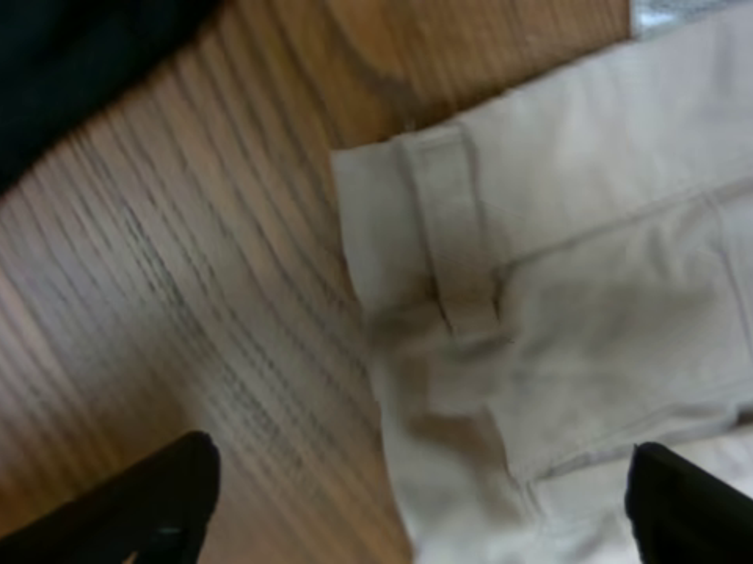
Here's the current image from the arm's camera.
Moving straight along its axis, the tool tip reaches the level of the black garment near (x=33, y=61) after 2.2 in.
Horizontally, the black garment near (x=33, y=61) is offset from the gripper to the left.
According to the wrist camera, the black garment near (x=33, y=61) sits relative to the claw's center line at 2.6 in up.
